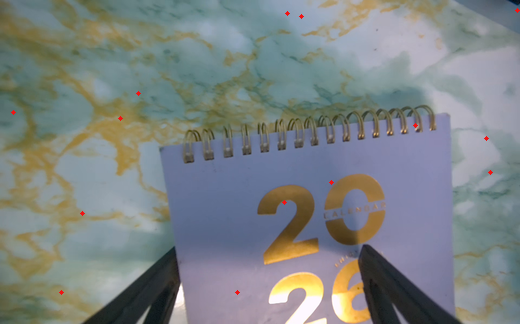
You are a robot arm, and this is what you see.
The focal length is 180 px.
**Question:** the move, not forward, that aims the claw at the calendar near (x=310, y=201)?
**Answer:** right by 0.022 metres; up by 0.021 metres

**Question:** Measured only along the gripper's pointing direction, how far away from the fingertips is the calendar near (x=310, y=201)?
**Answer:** approximately 0.014 metres

